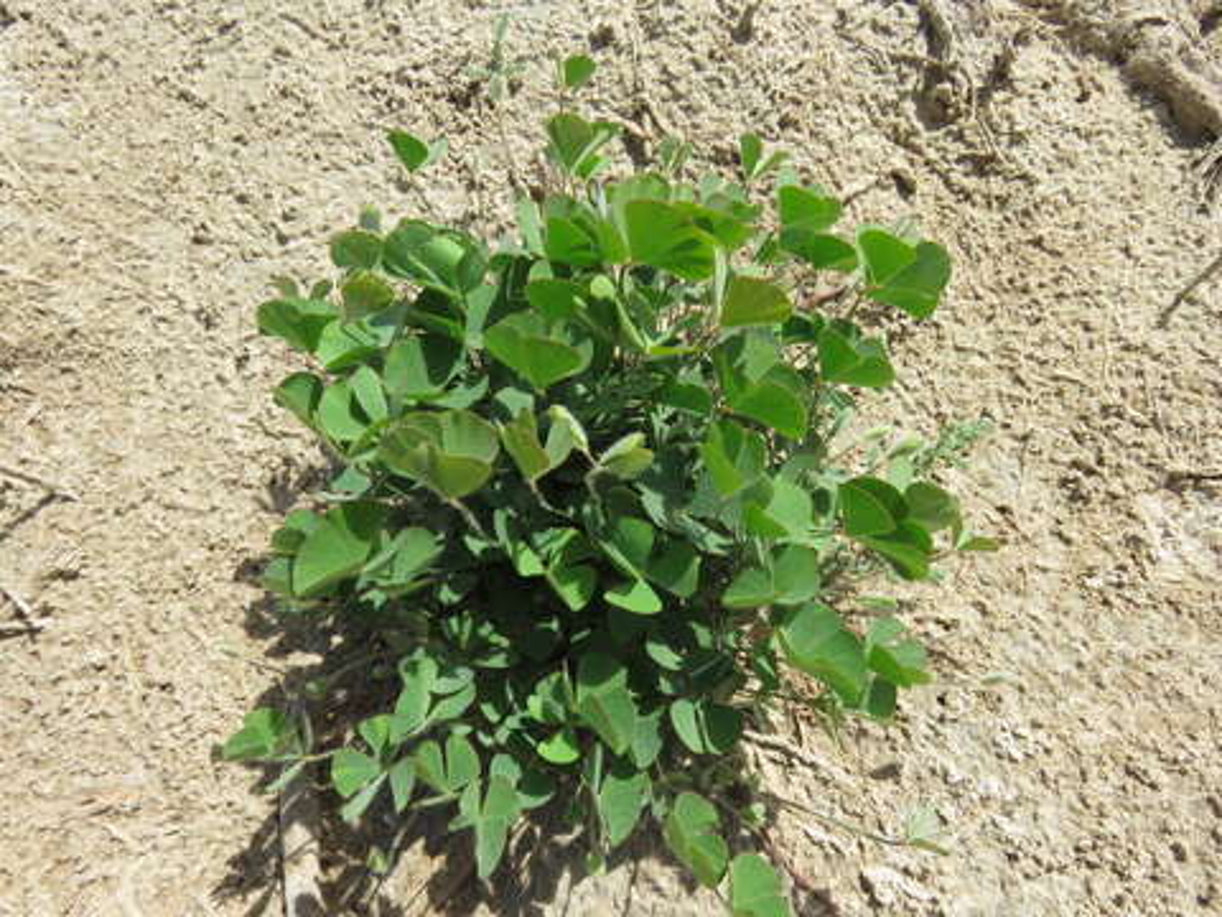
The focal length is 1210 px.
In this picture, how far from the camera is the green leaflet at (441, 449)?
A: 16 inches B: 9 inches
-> B: 9 inches
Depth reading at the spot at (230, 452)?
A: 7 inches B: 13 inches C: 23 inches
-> B: 13 inches
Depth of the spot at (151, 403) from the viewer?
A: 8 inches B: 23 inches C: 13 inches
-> C: 13 inches
